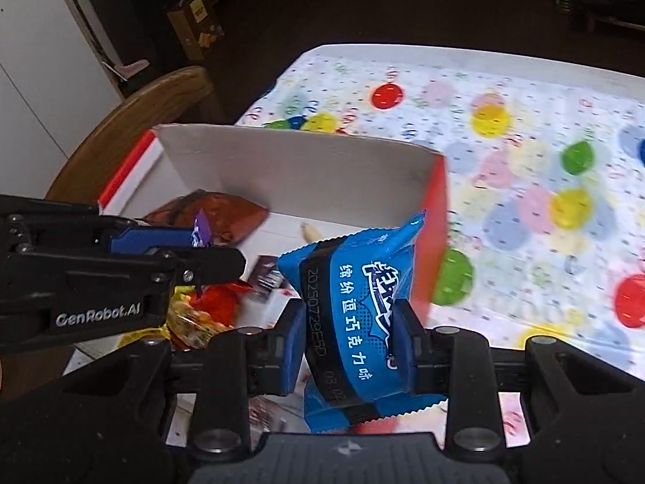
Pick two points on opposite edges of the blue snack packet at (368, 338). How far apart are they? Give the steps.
Real span ≈ 6.4 cm
Edges: (349, 235), (383, 417)
Span in the image = √((383 - 349)² + (417 - 235)²) = 185 px
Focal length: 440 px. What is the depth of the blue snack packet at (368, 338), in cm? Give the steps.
Depth = focal length · real span / span in the image = 440 · 6.4 / 185 = 15.2 cm
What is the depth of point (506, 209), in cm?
38.7
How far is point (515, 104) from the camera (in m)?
0.471
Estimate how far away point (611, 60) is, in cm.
156.0
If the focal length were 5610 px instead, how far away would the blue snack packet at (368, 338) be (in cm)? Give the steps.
Depth = focal length · real span / span in the image = 5610 · 6.4 / 185 = 194.1 cm
